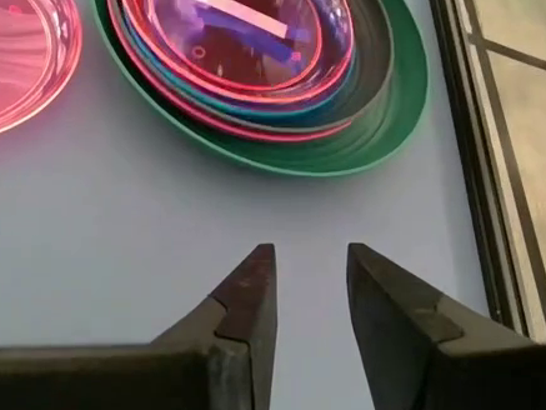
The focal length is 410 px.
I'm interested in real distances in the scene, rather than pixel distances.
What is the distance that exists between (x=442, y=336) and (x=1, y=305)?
0.218 m

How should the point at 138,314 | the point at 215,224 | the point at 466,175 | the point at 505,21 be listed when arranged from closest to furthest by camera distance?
the point at 138,314 → the point at 215,224 → the point at 466,175 → the point at 505,21

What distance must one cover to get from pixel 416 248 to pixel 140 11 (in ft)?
0.838

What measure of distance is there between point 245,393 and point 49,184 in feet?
0.706

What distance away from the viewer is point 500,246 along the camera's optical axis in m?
0.329

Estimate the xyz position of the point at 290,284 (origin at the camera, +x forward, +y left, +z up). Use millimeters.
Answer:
(266, -11, -51)

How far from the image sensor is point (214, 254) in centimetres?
25.3

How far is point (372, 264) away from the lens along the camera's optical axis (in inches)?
3.59

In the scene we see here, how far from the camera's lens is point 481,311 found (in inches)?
12.47

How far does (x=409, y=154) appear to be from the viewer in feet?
1.130

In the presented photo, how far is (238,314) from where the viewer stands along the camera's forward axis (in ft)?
0.226

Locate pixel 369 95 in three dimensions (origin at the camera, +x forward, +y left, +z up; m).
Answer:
(0.286, -0.067, 0.077)

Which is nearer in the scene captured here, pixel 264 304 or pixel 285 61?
pixel 264 304

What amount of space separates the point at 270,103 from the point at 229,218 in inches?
3.13

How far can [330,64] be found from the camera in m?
0.295

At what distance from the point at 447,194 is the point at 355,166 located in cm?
11.9

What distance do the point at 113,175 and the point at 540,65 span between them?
7.839 ft

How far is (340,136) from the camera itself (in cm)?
29.7

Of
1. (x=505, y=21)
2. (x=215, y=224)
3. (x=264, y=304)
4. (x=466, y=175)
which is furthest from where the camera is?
(x=505, y=21)

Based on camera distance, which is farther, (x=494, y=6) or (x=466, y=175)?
(x=494, y=6)

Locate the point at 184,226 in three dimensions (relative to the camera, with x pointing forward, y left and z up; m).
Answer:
(0.252, 0.055, -0.014)

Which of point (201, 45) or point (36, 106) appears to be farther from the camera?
point (201, 45)

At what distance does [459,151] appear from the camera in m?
0.369
